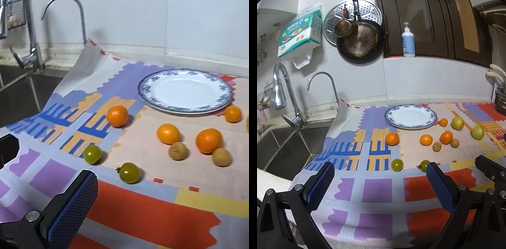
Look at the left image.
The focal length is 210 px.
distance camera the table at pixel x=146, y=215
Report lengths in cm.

23.5

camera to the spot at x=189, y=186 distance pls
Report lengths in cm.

25.8

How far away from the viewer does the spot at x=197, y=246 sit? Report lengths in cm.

19.0

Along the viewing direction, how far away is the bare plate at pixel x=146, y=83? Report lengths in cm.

49.0

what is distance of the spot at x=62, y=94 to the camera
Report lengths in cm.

55.0

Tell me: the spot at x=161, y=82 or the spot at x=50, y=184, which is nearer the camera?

spot at x=50, y=184

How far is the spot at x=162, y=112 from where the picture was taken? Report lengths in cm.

40.5

